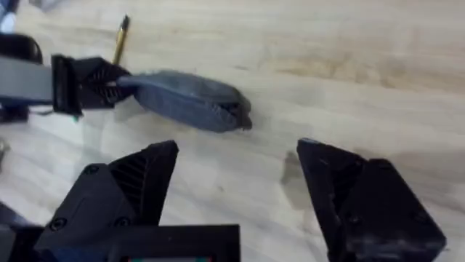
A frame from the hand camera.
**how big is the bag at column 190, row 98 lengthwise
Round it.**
9 inches

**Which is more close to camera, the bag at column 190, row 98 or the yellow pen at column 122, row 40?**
the bag

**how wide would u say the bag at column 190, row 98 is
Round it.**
3 inches

